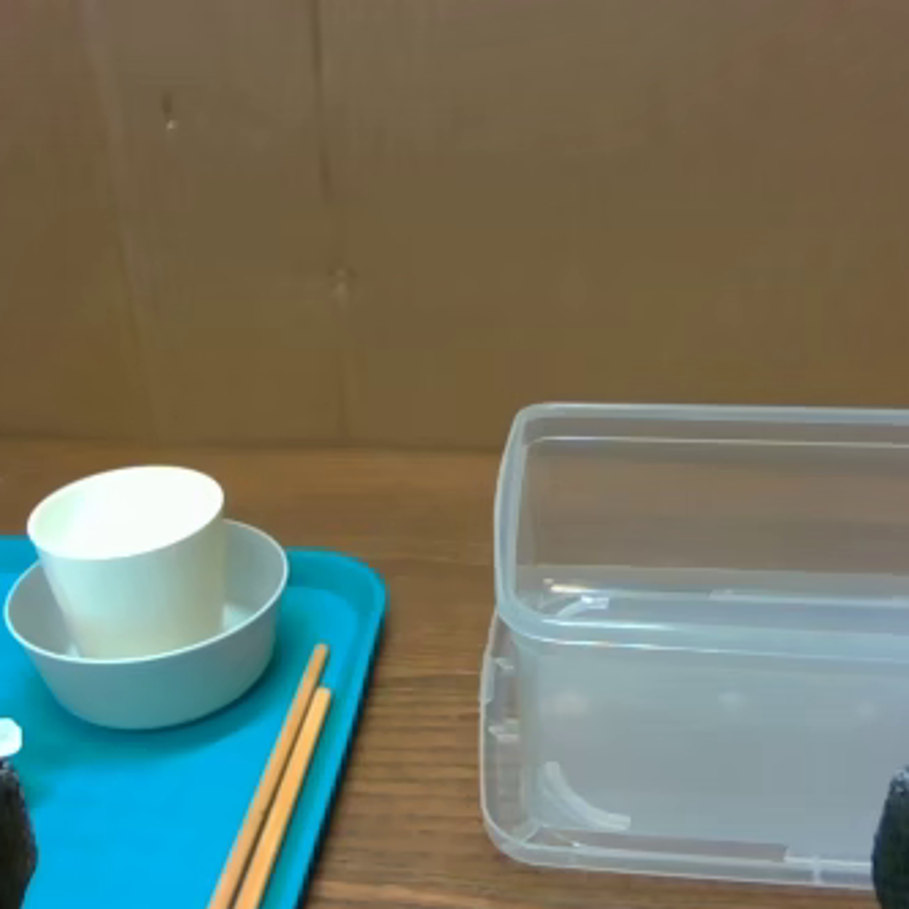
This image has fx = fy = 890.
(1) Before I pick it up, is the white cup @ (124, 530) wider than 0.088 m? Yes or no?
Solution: No
